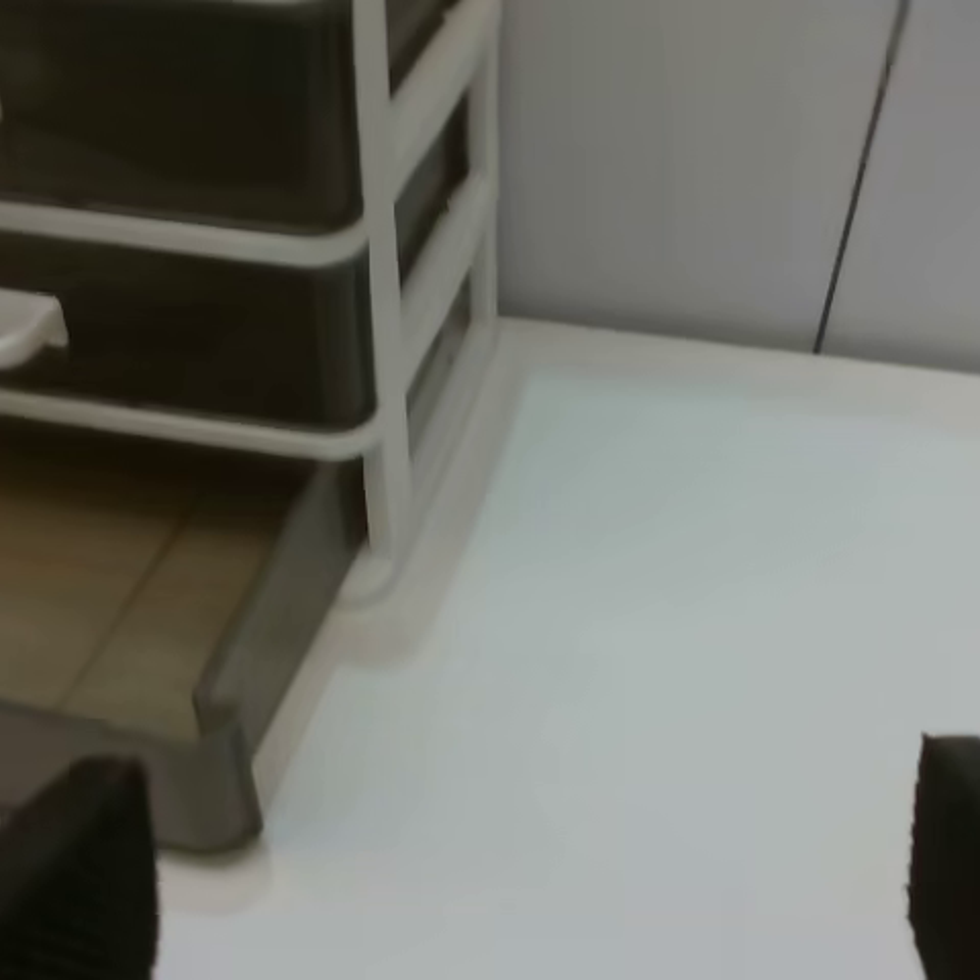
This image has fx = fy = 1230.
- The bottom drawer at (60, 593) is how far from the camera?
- 19.7 in
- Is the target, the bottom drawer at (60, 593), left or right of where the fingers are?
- left
